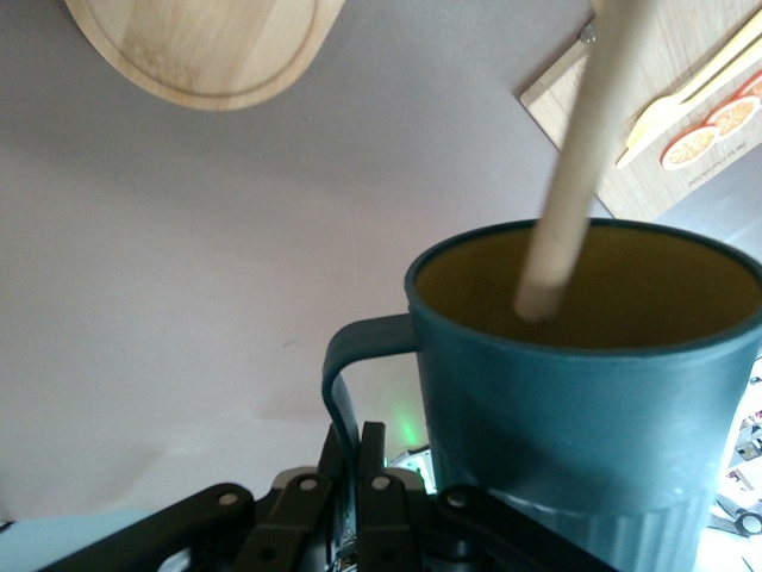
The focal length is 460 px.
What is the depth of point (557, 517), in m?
0.10
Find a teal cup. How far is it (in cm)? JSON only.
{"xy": [588, 417], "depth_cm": 8.5}
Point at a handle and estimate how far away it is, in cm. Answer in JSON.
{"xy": [379, 336], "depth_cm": 11.4}
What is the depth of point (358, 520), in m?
0.10
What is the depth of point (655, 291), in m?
0.12
